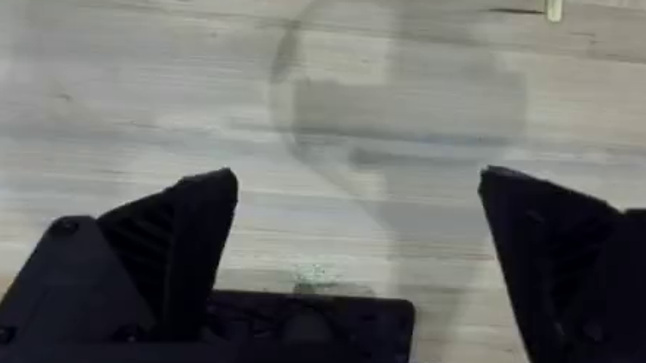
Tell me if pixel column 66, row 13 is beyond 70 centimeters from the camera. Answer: No
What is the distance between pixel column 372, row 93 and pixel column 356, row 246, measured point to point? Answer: 14.2 centimeters
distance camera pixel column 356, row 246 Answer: 49.9 centimeters
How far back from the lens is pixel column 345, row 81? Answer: 45.4 centimeters
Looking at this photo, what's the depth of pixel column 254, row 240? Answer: 49.5 centimeters
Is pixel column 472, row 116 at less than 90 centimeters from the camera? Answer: Yes
